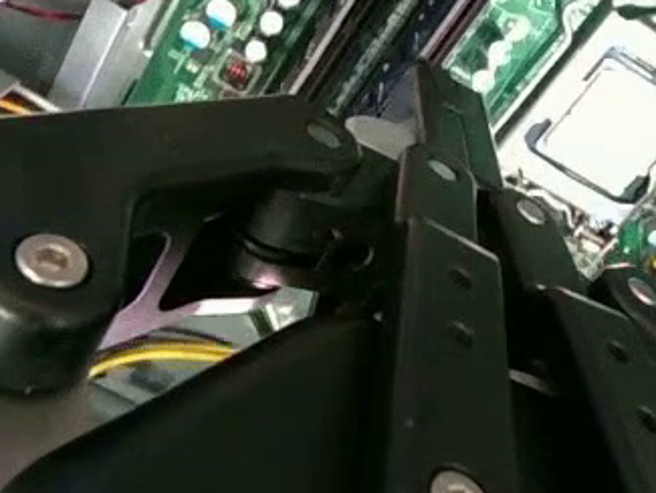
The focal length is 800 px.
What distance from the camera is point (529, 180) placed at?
226 mm

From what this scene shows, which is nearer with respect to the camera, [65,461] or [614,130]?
[65,461]

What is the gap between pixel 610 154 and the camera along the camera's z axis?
0.716 ft

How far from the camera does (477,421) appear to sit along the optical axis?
75 millimetres

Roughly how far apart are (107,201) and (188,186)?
0.53 inches

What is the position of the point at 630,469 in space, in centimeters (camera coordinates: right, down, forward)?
(2.9, 2.1, 7.8)

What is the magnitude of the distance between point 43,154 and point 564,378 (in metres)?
0.064

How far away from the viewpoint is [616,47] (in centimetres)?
20.1

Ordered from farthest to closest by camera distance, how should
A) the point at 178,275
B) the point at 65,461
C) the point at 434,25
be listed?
1. the point at 434,25
2. the point at 178,275
3. the point at 65,461

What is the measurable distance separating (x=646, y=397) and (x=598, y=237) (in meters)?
0.156

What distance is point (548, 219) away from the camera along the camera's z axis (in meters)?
0.131

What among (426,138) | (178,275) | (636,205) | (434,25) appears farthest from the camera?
(636,205)

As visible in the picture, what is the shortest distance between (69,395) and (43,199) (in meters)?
0.020

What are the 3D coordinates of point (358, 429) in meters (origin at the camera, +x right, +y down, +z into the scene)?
(0.003, 0.017, 0.078)

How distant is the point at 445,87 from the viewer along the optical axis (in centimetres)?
15.9

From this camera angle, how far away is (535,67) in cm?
21.1

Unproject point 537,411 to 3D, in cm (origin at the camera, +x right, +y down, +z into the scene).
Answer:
(2.4, 1.9, 9.2)

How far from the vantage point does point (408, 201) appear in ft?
0.364

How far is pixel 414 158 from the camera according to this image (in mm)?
123

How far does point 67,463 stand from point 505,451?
0.037 m

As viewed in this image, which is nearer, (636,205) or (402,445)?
(402,445)

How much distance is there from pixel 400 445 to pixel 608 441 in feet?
0.084
